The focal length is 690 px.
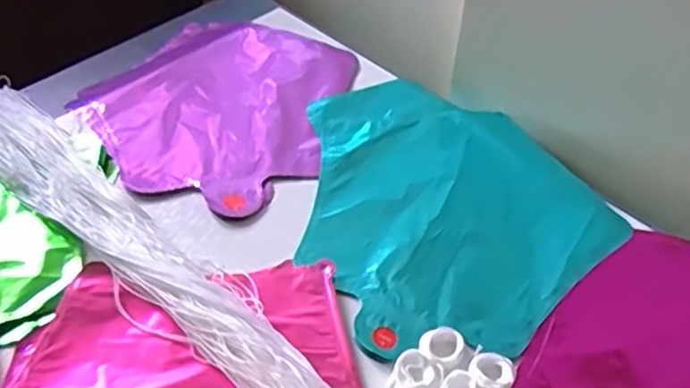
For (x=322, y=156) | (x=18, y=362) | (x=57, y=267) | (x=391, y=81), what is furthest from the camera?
(x=391, y=81)

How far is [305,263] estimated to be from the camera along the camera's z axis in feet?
1.586

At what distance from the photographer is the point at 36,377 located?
41.6cm

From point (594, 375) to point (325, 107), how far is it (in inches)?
12.10

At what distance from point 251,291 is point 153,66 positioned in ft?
0.981

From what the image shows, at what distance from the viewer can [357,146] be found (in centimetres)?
56.9

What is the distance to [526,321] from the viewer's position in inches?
17.91

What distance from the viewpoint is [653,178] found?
684 millimetres

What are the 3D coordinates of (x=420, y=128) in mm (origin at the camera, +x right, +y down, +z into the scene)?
(64, -55, 585)

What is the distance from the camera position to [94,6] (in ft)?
3.692

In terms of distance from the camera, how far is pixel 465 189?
0.534 m

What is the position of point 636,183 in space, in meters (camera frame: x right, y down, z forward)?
(0.289, -0.010, 0.687)

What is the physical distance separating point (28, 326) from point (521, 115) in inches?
18.17

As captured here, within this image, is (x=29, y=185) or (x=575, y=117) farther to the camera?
(x=575, y=117)

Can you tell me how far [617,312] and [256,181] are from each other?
27.4 centimetres

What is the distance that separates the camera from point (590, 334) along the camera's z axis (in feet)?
1.459

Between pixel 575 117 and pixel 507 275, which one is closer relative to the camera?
pixel 507 275

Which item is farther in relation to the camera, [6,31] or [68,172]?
[6,31]

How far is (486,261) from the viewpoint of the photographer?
488 millimetres

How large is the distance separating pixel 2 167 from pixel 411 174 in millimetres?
315

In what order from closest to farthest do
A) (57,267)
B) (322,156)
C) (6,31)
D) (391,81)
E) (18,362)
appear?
(18,362) < (57,267) < (322,156) < (391,81) < (6,31)

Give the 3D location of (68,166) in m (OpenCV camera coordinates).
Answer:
(-0.206, -0.020, 0.518)

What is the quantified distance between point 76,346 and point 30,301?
0.157 ft
